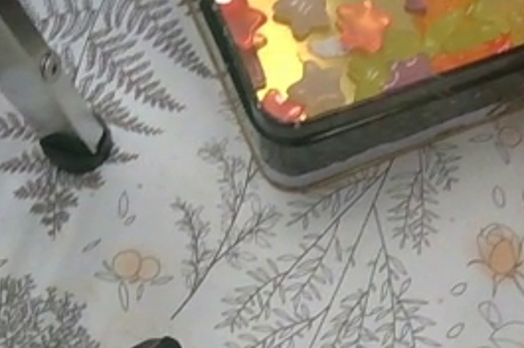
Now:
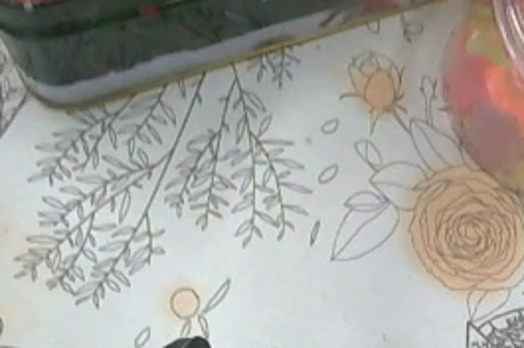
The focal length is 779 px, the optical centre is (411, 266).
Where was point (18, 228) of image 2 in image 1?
out of view
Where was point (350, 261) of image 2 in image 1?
out of view
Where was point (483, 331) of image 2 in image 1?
out of view
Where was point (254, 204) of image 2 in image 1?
out of view
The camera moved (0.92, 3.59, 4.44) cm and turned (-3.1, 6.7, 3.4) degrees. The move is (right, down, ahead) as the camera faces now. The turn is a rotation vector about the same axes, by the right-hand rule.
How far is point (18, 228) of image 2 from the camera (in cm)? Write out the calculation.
Same point in image 1: out of view, so can't triangulate
Depth ≈ 21.3 cm
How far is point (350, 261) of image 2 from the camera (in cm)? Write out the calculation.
Same point in image 1: out of view, so can't triangulate
Depth ≈ 23.3 cm
